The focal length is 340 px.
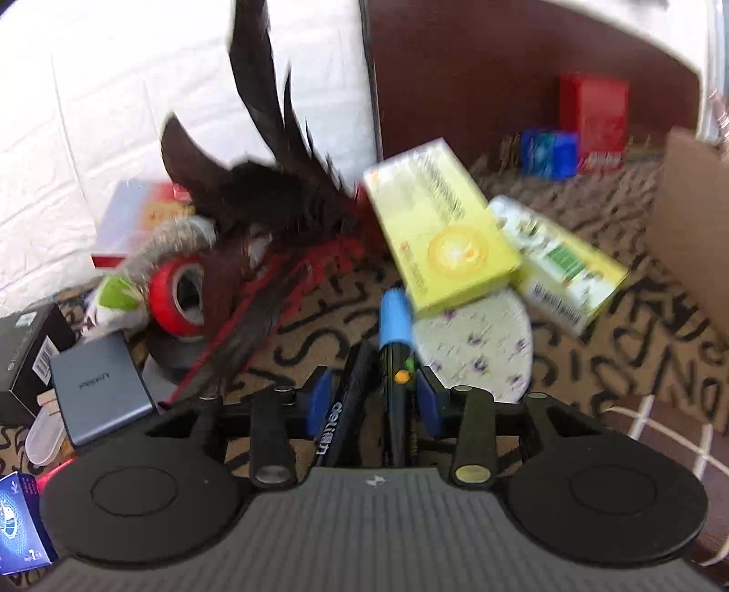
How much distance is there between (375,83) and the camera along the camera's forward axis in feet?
0.996

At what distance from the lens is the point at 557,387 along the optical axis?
145 mm

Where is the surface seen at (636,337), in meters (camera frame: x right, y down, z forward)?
(0.156, 0.025, 0.160)

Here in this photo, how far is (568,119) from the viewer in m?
0.368

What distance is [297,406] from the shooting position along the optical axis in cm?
9.0

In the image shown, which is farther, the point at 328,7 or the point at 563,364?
the point at 328,7

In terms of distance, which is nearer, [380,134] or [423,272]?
[423,272]

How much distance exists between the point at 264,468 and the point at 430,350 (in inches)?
4.84

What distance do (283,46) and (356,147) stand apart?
0.458 feet

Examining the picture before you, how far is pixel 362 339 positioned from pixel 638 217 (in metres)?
0.300

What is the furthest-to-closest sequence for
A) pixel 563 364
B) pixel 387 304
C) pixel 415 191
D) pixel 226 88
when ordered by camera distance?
pixel 226 88 → pixel 415 191 → pixel 387 304 → pixel 563 364

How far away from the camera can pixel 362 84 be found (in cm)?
31.1

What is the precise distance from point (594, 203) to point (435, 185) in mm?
188

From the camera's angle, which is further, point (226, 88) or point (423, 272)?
point (226, 88)

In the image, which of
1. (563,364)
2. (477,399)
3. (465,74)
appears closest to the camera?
(477,399)

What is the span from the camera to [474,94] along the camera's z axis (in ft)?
1.105

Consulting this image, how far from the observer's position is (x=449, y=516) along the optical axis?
0.159 ft

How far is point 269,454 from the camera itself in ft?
0.216

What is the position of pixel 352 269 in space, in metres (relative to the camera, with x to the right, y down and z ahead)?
(-0.016, -0.017, 0.231)

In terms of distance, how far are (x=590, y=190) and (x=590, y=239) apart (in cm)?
11.5

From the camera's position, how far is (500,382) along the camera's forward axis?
0.151 metres

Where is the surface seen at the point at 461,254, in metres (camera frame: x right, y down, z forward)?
(0.050, -0.024, 0.196)

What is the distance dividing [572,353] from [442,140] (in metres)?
0.293
